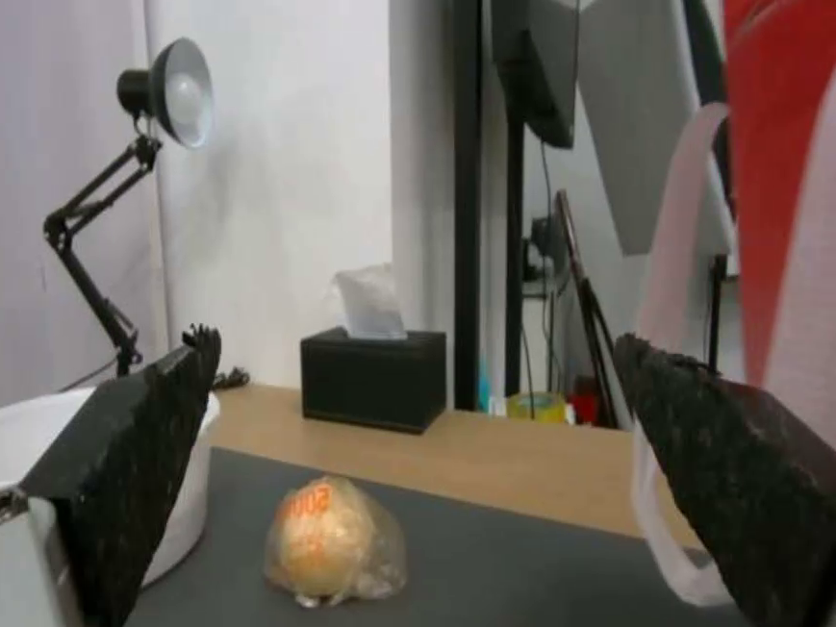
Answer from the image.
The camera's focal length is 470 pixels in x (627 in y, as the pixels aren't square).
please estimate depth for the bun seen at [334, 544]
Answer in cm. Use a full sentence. Measured from the camera, the bun seen at [334, 544] is 35.5 centimetres away.
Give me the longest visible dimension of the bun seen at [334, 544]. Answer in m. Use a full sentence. Lengthwise, the bun seen at [334, 544] comes in at around 0.111 metres.
